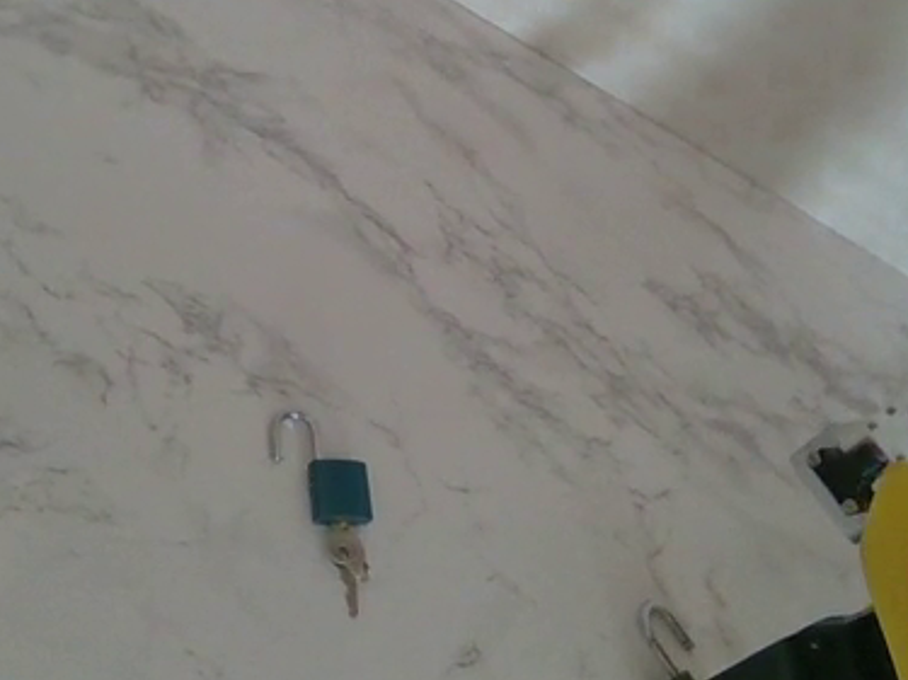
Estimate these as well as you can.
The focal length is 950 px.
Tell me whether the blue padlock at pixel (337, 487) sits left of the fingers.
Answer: yep
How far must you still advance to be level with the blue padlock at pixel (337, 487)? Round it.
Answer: Approx. 21 centimeters.
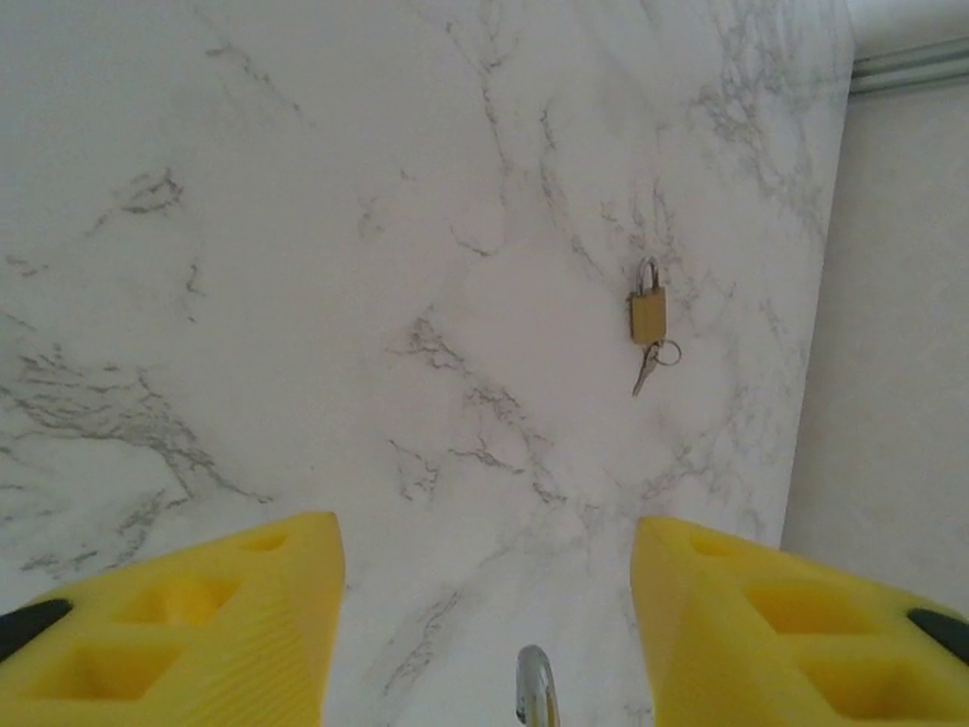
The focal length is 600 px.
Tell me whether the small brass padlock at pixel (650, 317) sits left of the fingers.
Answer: nope
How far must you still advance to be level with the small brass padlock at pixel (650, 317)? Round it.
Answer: Approx. 20 centimeters.
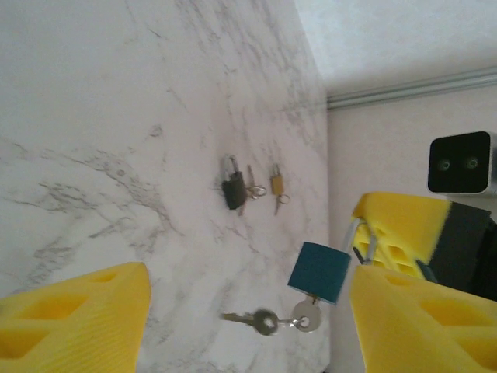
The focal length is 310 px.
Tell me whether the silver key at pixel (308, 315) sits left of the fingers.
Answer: nope
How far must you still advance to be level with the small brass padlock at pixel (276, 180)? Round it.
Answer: Approx. 29 centimeters.
